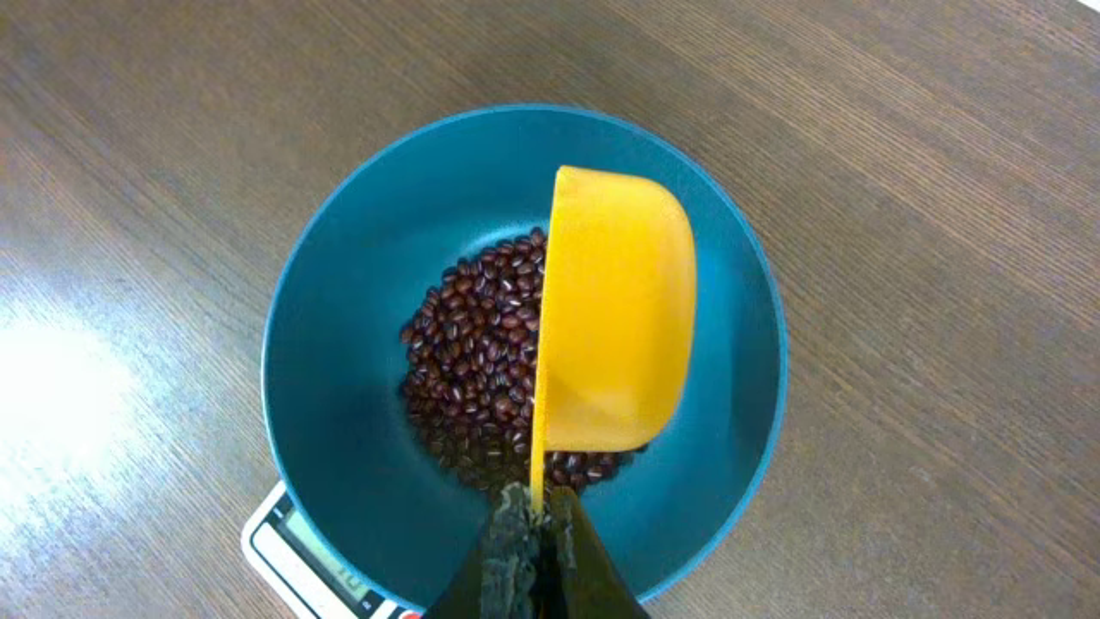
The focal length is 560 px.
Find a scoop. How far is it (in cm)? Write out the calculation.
Location: (621, 318)
Endpoints: (607, 451), (628, 175)
Size in the image = sqrt((628 - 607)^2 + (451 - 175)^2) = 277 px
True size ≈ 5.5 cm
Depth = focal length * true size / size in the image = 560 * 5.5 / 277 = 11.1 cm
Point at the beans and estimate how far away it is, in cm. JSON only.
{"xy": [473, 372], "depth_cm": 23.5}
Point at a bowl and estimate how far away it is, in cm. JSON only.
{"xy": [336, 429], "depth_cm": 20.2}
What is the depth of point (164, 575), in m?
0.275
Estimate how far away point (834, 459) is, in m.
0.256
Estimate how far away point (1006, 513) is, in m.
0.244
